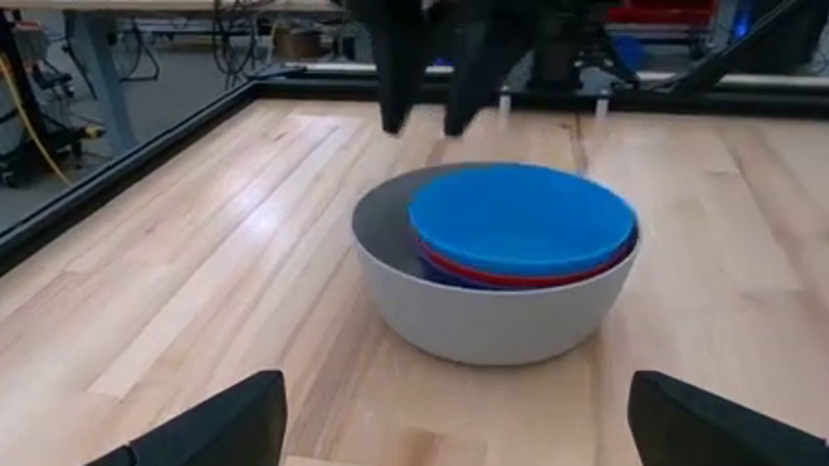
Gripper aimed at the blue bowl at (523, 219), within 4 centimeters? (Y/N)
N

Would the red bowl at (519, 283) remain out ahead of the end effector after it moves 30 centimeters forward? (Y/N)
N

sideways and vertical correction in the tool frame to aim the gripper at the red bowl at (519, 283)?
Aligning the claw with the red bowl at (519, 283) in the gripper frame takes 4.1 centimeters right and 3.2 centimeters down.

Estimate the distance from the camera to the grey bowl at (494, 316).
The z-distance from the camera to the grey bowl at (494, 316) is 27.9 centimeters.

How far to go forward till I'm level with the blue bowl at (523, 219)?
Along the tool axis, the blue bowl at (523, 219) sits beyond the tool tip by 24.9 centimeters.

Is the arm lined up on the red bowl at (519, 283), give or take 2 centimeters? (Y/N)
N

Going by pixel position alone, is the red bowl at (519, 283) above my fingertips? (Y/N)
Y.

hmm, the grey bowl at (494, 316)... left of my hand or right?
The lateral correction needed for the grey bowl at (494, 316) is to the right.

